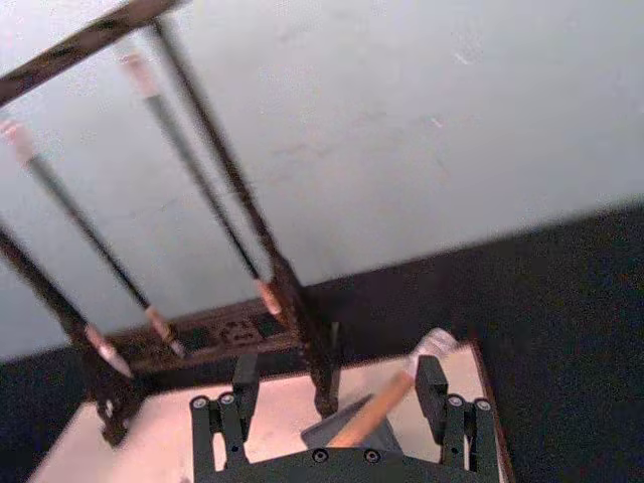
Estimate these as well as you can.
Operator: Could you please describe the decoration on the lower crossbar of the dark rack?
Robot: The lower crossbar has a carved, openwork-style pattern.
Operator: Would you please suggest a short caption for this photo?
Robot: Gripper's view of a dark brush stand
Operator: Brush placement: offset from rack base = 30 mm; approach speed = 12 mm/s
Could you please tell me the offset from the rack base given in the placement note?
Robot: The offset from the rack base is given as 30 mm.
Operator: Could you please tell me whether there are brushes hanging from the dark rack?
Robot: Yes, there are.
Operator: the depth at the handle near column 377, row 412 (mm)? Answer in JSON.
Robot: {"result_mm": 233}
